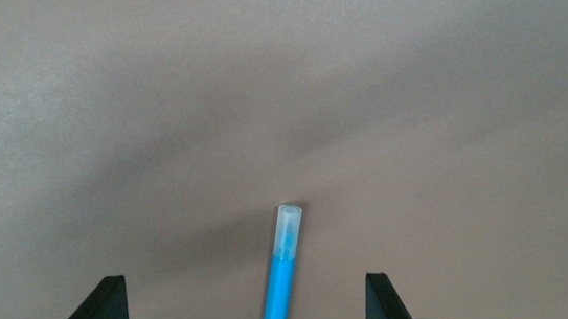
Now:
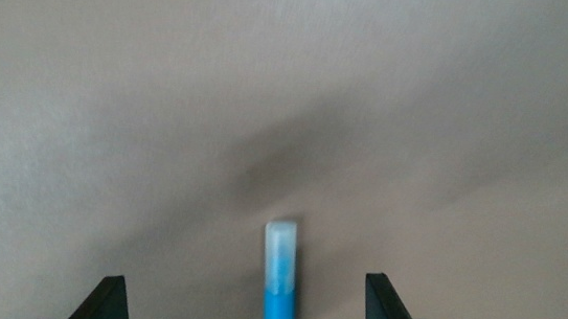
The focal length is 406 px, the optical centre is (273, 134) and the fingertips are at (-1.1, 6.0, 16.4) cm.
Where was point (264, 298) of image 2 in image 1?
[271, 260]
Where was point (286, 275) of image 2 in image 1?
[291, 246]
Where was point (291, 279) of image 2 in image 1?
[294, 249]
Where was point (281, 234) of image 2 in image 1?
[290, 215]
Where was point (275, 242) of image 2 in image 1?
[284, 220]
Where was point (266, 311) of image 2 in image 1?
[271, 271]
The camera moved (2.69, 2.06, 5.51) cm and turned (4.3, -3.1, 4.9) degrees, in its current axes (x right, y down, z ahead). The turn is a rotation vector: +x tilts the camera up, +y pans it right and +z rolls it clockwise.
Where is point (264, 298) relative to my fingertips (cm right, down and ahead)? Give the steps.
Same point in image 1: (271, 260)
Lens distortion: small
With the camera's turn undone = (271, 260) rotated by (-4.3, 3.1, -4.9) degrees = (306, 293)
Parallax in x = 306 − 264 = 42 px
Pixels from centre = 306 − 273 = 33 px
Depth = (focal length × move right − pixels from centre × move ahead) ÷ parallax = (406 × 2.69 − 33 × 5.51) ÷ 42 = (1092.14 − 181.83) ÷ 42 = 910.31 ÷ 42 = 21.7 cm
Right of the camera = (x − centre x) × depth ÷ focal length = (264 − 273) × 21.7 ÷ 406 = -0.5 cm
Down from the camera = (y − centre y) × depth ÷ focal length = (298 − 134) × 21.7 ÷ 406 = 8.8 cm
Offset = (right, down, depth) − fingertips = (-0.5, 8.8, 21.7) − (-1.1, 6.0, 16.4) = (0.6, 2.8, 5.3) cm
Would closing now pinch that exact spot? no
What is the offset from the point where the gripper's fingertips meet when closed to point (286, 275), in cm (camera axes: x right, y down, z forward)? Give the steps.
Same point in image 1: (291, 246)
Lens distortion: small
With the camera's turn undone = (291, 246) rotated by (-4.3, 3.1, -4.9) degrees = (325, 277)
Parallax in x = 325 − 286 = 39 px
Pixels from centre = 325 − 273 = 52 px
Depth = (focal length × move right − pixels from centre × move ahead) ÷ parallax = (406 × 2.69 − 52 × 5.51) ÷ 39 = (1092.14 − 286.52) ÷ 39 = 805.62 ÷ 39 = 20.7 cm
Right of the camera = (x − centre x) × depth ÷ focal length = (286 − 273) × 20.7 ÷ 406 = 0.7 cm
Down from the camera = (y − centre y) × depth ÷ focal length = (275 − 134) × 20.7 ÷ 406 = 7.2 cm
Offset = (right, down, depth) − fingertips = (0.7, 7.2, 20.7) − (-1.1, 6.0, 16.4) = (1.8, 1.2, 4.3) cm
Would closing now pinch that exact spot? no
